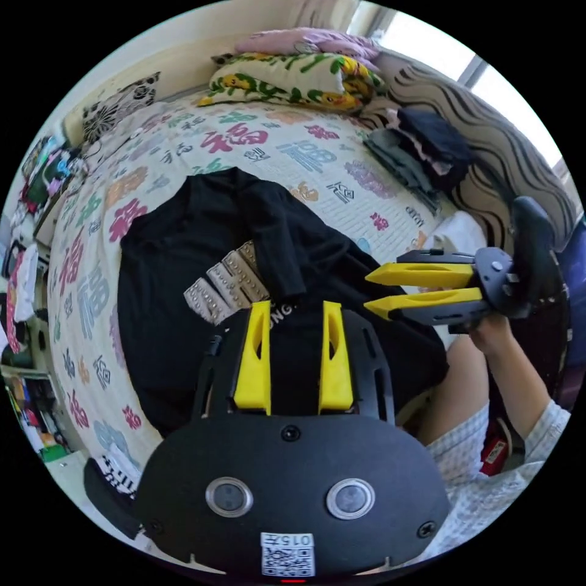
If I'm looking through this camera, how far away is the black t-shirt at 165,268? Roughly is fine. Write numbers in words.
eleven inches
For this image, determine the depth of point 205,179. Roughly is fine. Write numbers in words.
thirteen inches
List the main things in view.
Bed, black shirt, folded clothes, pillow, patterned curtain, two grippers, person's arm and leg
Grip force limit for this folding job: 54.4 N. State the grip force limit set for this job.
54.4 N
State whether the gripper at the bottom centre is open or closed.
It is open.
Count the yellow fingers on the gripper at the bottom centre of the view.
There are two yellow fingers on that gripper.
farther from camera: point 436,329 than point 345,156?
no
